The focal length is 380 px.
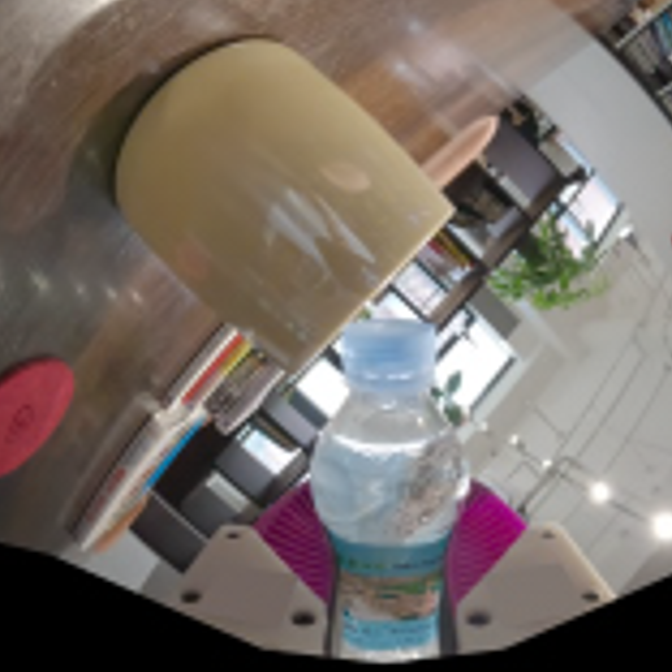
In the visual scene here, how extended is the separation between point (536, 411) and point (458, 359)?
1.63 metres

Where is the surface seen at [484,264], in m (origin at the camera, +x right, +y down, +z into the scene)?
(0.678, -0.328, 1.620)

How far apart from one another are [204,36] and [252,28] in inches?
0.76

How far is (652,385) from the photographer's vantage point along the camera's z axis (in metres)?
3.30

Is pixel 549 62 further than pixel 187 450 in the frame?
No

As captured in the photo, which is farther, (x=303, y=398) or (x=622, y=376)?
(x=303, y=398)

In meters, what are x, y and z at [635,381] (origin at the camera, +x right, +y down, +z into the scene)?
(3.780, 0.632, 3.667)

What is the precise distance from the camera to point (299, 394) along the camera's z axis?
6029mm

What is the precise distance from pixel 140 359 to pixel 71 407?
0.233ft

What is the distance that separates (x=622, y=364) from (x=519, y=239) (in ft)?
13.46

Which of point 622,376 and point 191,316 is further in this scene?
point 622,376

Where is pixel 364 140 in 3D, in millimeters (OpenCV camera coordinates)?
(6, -52, 91)

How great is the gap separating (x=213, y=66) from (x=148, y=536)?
2260 millimetres

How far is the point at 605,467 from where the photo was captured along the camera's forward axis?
10.763ft

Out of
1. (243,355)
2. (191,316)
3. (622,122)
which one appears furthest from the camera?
(622,122)

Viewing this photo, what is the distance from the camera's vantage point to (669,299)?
381.3 centimetres

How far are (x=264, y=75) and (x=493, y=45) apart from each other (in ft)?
1.08

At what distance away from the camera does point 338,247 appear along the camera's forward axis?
0.279ft

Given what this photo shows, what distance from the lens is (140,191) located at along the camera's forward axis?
9.2 centimetres

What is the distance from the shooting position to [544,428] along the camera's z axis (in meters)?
5.00

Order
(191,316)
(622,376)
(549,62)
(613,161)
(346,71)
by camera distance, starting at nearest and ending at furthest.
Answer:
1. (346,71)
2. (191,316)
3. (549,62)
4. (613,161)
5. (622,376)

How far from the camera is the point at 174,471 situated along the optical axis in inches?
62.38

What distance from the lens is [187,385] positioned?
15.20 inches
